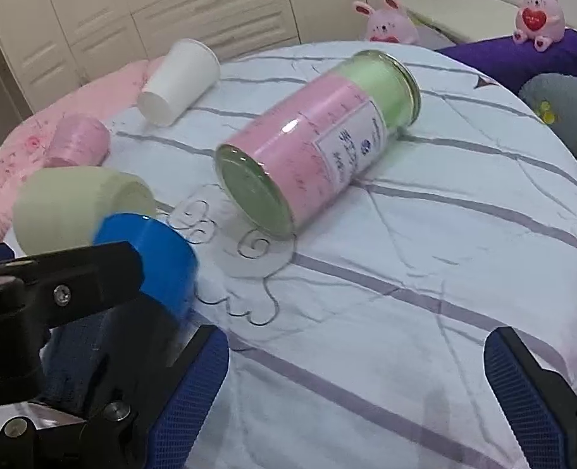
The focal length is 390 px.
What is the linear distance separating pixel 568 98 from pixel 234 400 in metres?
0.726

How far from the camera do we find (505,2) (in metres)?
1.171

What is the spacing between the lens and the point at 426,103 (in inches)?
11.51

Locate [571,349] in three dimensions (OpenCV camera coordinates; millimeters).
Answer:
(132, 56, 144)

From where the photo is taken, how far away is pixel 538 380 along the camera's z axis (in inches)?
2.90

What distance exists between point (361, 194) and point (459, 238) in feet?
0.228

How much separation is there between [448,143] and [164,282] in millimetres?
201

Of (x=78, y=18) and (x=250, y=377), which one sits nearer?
(x=250, y=377)

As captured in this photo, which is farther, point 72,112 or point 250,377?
point 72,112

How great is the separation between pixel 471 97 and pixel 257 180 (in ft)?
0.673

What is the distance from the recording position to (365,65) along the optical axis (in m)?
0.238

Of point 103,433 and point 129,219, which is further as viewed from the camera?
point 129,219

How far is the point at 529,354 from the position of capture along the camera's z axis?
0.084 metres

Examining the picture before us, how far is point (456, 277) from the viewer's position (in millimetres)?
174

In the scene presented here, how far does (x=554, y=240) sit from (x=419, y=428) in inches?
4.81

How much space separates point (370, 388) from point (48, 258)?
0.128m

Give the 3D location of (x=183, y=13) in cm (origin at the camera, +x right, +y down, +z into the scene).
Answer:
(-56.3, -108.1, 168.0)

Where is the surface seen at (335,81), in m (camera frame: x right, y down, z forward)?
(0.027, -0.093, 0.224)

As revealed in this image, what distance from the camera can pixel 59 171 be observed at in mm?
253

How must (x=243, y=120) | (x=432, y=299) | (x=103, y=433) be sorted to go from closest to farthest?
(x=103, y=433)
(x=432, y=299)
(x=243, y=120)

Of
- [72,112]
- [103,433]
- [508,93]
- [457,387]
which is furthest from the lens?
[72,112]

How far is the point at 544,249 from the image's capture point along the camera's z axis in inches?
6.67

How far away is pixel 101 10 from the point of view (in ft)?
5.182
